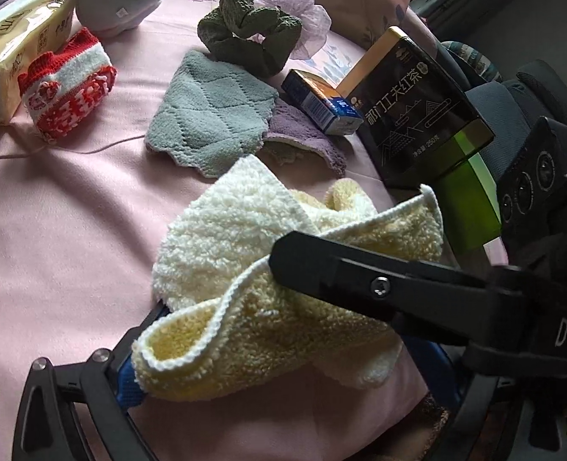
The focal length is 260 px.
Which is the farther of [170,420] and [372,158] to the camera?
[372,158]

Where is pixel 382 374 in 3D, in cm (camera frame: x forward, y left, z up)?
(10.4, -4.7, -6.9)

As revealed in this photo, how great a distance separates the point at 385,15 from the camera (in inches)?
18.40

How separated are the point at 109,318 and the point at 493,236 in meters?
0.35

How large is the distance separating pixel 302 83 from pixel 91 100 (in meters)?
0.18

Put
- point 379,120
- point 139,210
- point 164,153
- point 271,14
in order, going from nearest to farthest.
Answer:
point 139,210
point 164,153
point 271,14
point 379,120

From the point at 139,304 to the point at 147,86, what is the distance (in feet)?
0.51

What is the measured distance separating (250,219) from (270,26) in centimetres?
21.0

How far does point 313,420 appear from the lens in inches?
4.38

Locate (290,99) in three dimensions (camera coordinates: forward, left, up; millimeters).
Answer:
(232, -6, 128)

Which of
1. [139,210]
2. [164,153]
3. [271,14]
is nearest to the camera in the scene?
[139,210]

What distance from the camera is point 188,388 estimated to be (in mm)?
65

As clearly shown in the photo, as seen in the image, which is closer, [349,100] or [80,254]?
[80,254]

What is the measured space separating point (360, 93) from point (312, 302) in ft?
0.85

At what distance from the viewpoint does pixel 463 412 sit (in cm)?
3.9

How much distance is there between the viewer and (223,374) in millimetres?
72

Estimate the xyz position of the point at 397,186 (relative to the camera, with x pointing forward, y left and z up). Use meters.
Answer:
(0.255, -0.121, 0.047)

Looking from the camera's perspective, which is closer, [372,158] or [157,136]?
[157,136]

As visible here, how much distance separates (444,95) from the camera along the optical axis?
17.6 centimetres

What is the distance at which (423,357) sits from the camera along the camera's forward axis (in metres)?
0.07

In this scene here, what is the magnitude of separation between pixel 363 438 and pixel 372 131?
0.906 ft

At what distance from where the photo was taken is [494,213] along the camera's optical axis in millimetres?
223

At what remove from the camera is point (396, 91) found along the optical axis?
0.22m
